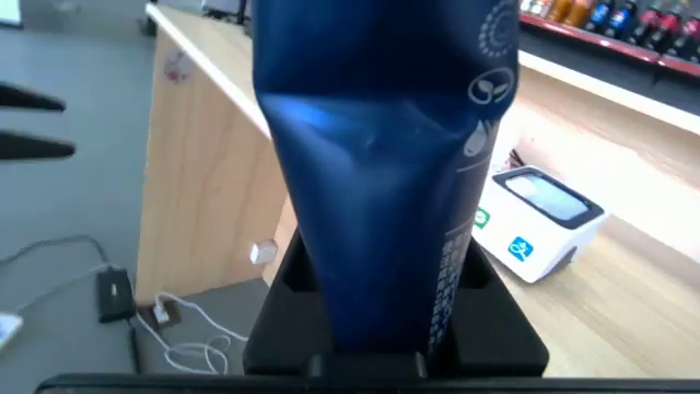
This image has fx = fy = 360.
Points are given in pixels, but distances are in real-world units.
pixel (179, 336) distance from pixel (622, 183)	1.290 m
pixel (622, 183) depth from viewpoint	0.584 m
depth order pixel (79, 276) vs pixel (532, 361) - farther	pixel (79, 276)
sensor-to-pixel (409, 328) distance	0.064 m
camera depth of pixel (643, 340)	0.311 m
